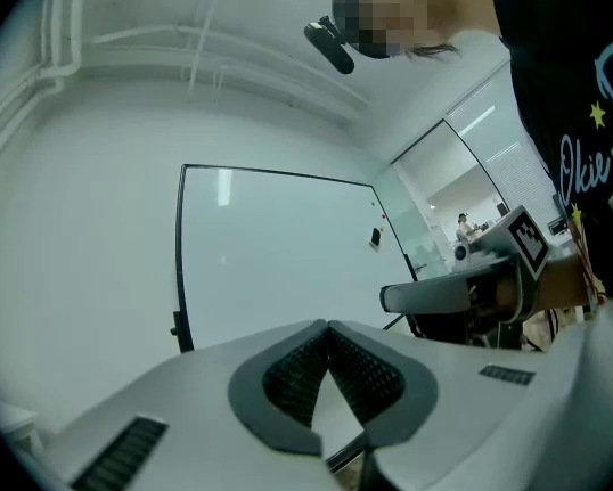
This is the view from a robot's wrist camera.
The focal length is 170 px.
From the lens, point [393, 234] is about 94.9 centimetres away.
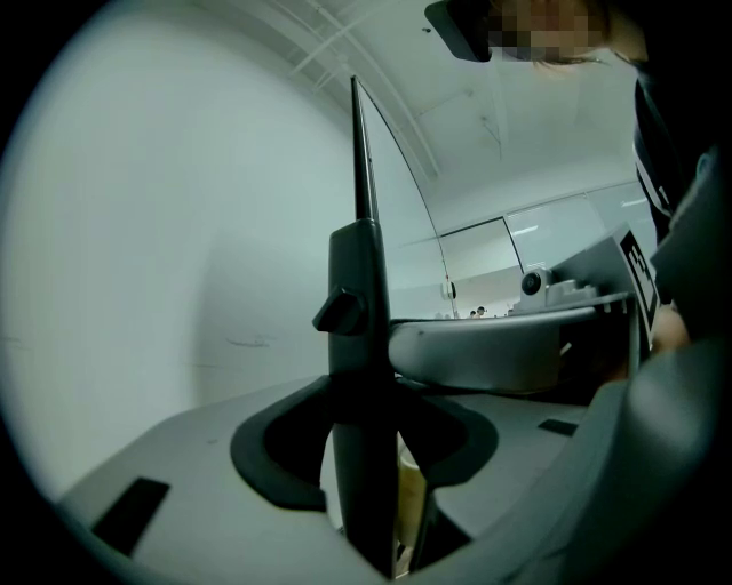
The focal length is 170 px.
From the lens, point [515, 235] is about 148.3 centimetres away.
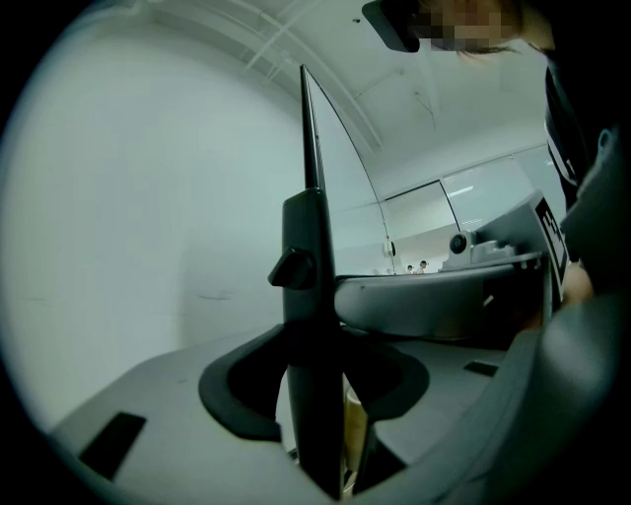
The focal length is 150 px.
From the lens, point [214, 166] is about 50.6 centimetres away.
